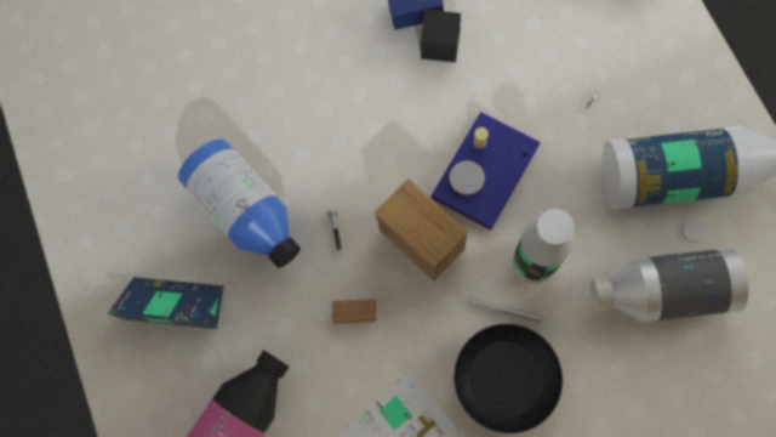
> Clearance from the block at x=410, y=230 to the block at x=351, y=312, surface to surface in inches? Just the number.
2.1
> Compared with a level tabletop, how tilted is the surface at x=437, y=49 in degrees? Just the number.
88
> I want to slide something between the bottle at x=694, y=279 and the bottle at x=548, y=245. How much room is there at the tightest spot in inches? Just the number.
1.3
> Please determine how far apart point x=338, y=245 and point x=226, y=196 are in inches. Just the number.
4.8
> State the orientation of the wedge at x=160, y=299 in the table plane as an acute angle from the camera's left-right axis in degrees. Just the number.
6
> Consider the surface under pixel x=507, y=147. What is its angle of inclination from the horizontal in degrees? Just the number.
0
